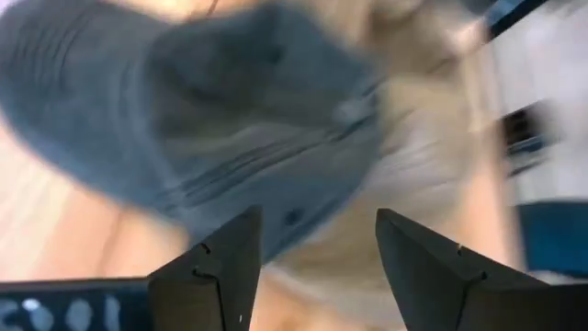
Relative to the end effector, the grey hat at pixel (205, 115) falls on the left.
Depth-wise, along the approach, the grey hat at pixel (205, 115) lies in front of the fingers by 0.131 m.
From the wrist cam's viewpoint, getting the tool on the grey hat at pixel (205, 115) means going up.
